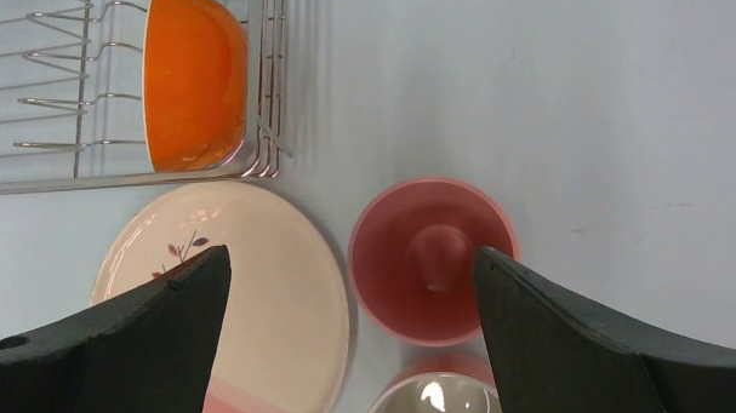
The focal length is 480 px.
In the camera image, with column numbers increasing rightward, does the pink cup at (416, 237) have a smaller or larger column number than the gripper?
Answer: larger
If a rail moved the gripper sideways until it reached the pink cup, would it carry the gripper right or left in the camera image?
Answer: right
